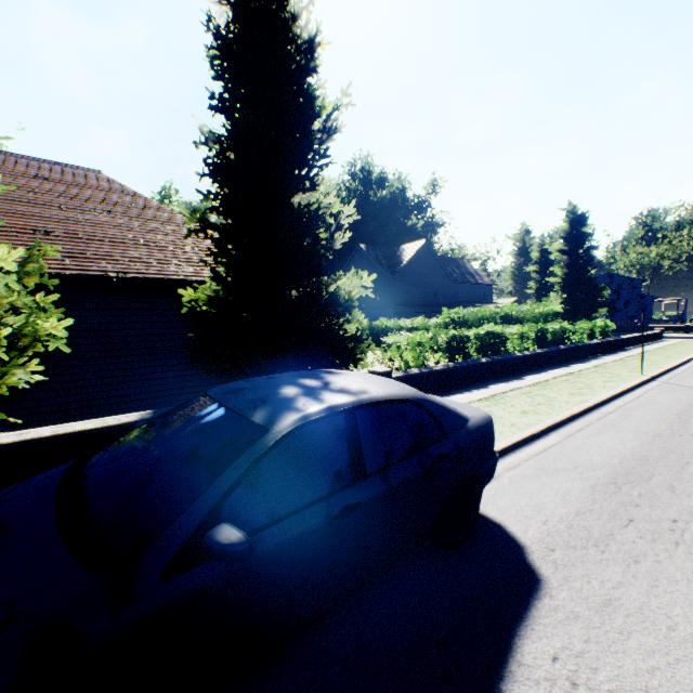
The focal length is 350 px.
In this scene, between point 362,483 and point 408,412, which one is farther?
point 408,412

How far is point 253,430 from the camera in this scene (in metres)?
2.30

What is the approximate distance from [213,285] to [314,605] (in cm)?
858

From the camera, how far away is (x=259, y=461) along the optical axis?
210cm

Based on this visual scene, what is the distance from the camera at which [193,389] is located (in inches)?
385

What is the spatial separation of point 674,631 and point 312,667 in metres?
2.49

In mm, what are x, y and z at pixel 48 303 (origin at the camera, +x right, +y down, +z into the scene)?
(-5747, -824, 6676)

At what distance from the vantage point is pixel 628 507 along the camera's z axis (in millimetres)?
3953

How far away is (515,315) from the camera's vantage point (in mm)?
19969

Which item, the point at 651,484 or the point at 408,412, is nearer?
the point at 408,412

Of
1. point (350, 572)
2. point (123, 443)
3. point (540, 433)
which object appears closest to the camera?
point (350, 572)

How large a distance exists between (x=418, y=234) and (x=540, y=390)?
142 ft

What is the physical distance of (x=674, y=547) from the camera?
3.25 metres

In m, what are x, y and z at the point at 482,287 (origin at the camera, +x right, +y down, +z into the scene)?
(18.69, -8.12, 47.66)

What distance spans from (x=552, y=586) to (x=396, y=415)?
6.14ft

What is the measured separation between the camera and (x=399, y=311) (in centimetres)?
3641

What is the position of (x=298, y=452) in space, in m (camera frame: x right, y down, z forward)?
(-0.32, 0.69, 2.28)

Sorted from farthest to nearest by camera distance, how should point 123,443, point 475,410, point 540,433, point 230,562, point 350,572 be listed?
point 540,433 > point 475,410 > point 123,443 > point 350,572 > point 230,562

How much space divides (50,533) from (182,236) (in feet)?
35.5

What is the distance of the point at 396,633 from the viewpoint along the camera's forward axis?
245 cm

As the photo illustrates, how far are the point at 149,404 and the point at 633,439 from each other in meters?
10.7

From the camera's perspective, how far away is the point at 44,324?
6074 mm

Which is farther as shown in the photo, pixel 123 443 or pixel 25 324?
pixel 25 324
